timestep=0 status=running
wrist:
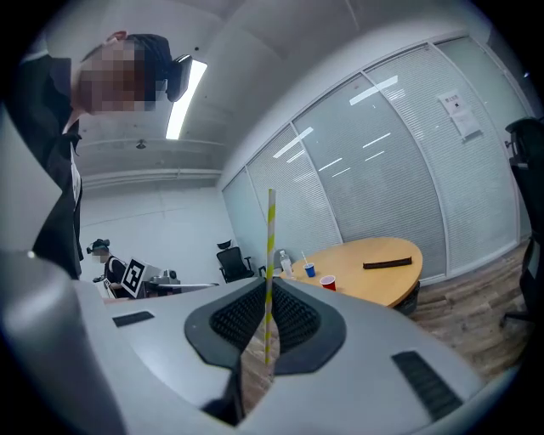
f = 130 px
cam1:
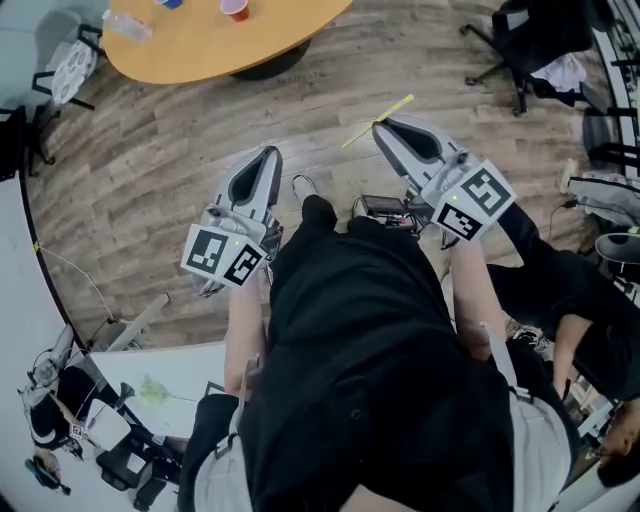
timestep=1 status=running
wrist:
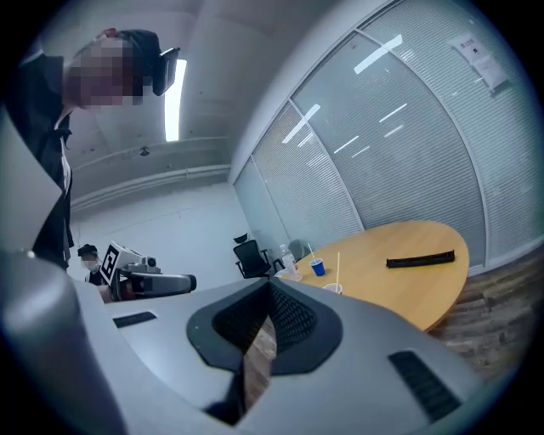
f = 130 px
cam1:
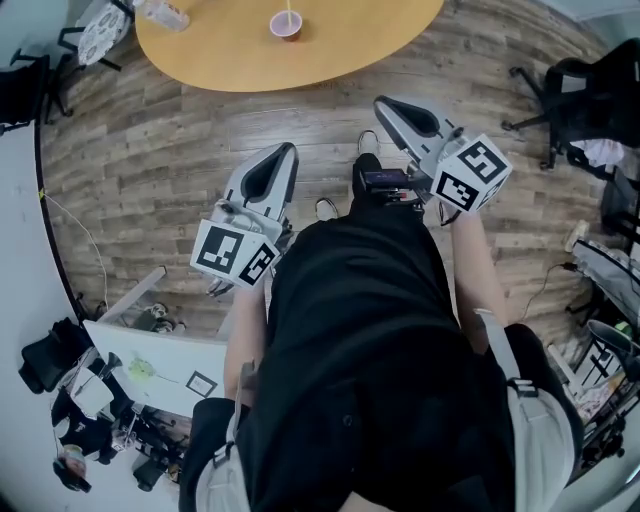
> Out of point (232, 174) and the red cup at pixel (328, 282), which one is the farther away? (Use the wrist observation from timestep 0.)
Ranking point (232, 174) and the red cup at pixel (328, 282) by depth, the farther comes out as point (232, 174).
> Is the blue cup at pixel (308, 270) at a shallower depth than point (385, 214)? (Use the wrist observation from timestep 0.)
Yes.
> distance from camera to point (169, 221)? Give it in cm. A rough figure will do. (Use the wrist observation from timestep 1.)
In camera coordinates, point (169, 221) has a depth of 233 cm.
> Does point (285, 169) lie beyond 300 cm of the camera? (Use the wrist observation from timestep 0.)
No.
